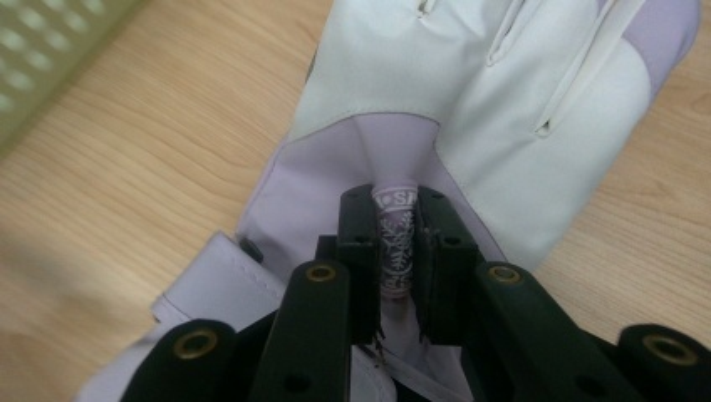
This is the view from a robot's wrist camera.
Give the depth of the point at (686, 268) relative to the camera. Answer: 6.8in
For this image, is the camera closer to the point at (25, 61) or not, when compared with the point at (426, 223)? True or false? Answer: false
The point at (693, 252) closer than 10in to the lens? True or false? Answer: true
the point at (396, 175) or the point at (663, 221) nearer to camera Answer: the point at (396, 175)
